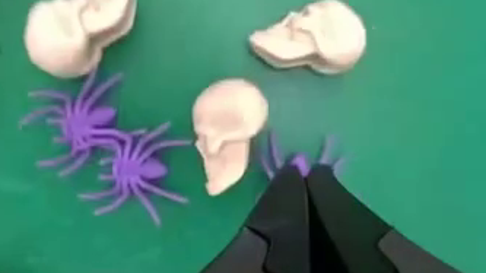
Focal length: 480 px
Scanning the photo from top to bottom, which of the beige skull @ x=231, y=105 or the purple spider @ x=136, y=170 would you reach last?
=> the purple spider
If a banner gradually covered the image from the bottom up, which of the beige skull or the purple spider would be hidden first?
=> the purple spider
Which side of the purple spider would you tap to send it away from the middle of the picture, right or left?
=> right
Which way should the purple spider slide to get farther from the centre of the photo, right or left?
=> left
